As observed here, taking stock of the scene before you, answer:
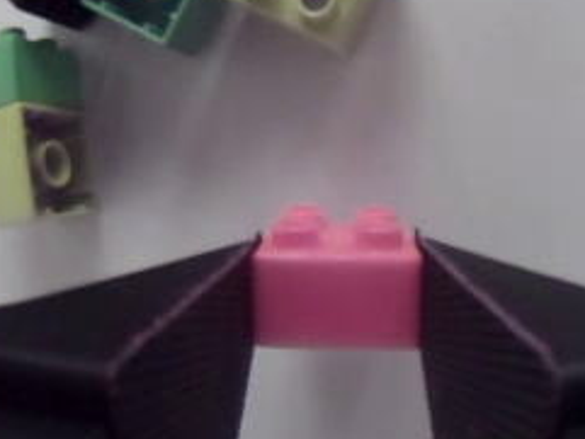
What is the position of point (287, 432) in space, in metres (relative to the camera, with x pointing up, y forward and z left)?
(-0.063, 0.152, 0.002)

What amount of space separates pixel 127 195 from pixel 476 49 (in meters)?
0.11

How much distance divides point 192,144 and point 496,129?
81 millimetres

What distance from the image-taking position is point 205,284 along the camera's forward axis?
0.08 meters

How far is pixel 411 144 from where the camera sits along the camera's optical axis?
13.5cm

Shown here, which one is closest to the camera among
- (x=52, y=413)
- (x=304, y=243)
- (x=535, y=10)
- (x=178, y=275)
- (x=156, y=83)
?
(x=52, y=413)

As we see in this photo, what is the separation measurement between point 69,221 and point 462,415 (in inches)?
5.23

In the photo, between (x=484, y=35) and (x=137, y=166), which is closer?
(x=484, y=35)

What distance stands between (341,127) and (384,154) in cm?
1.3

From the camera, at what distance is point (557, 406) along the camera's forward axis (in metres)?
0.04

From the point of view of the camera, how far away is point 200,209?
0.15 meters

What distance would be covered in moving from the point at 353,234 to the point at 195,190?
0.06 m

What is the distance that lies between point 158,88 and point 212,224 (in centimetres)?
4.2

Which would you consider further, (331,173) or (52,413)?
(331,173)

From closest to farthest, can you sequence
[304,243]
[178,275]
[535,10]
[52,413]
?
1. [52,413]
2. [178,275]
3. [304,243]
4. [535,10]

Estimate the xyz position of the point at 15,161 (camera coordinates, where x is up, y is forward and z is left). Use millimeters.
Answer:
(12, 131, 73)

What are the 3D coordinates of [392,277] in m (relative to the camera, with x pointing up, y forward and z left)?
(-0.011, 0.097, -0.017)

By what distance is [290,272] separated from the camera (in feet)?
0.33

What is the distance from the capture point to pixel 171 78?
0.494 ft

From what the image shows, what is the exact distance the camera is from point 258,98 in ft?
0.47

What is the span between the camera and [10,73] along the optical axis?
0.13 metres

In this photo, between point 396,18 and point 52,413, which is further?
point 396,18

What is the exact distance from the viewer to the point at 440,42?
13.0 cm
